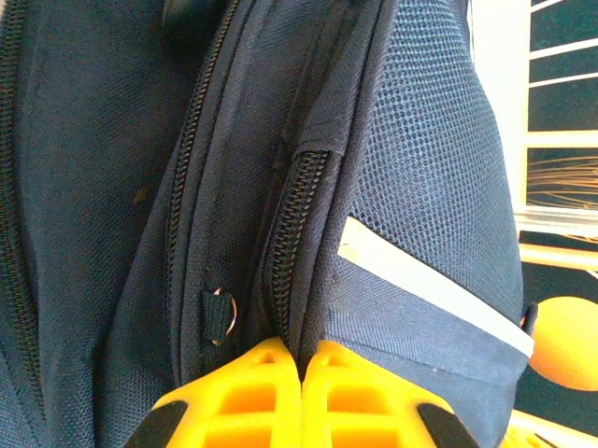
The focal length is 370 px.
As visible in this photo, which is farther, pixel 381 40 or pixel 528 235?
pixel 528 235

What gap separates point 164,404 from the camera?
0.207 feet

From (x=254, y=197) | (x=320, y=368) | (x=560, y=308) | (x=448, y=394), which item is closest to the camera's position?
(x=320, y=368)

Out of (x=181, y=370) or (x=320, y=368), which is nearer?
(x=320, y=368)

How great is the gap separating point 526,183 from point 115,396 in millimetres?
852

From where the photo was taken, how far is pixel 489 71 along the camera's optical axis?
0.555m

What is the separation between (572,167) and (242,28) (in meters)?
0.788

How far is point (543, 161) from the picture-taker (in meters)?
0.688

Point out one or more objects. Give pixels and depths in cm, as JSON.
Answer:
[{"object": "student bag", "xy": [420, 187], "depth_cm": 10.6}]

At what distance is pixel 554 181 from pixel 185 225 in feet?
2.748

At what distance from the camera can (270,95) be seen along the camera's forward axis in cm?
9.6

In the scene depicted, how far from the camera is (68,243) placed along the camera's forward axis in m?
0.105

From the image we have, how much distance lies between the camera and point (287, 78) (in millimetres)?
96

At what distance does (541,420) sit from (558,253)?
0.342m

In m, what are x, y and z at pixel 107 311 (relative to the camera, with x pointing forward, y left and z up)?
(0.109, 0.056, -0.025)

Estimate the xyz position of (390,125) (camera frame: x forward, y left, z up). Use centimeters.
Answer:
(9.4, -2.4, 2.6)

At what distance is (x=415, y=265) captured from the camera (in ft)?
0.378

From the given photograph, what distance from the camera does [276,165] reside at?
9.7cm
